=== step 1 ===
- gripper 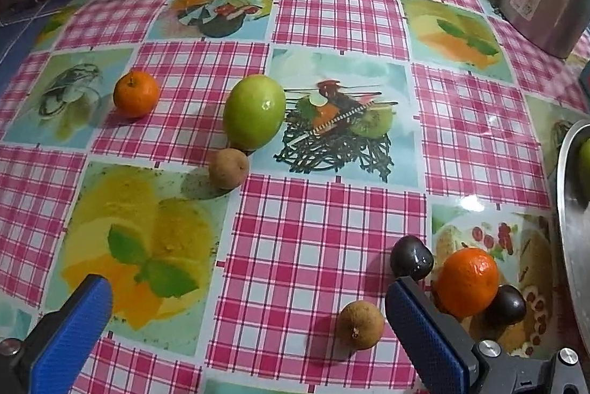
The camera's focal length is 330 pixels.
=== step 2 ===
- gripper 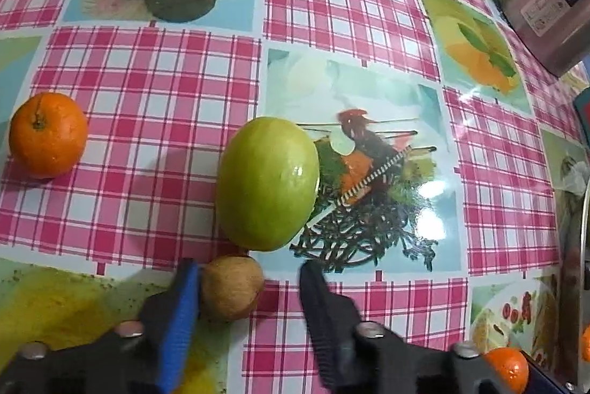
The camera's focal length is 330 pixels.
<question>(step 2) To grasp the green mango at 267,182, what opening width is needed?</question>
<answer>~3.6 cm</answer>
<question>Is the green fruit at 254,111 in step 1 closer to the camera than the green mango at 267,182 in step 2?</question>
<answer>No</answer>
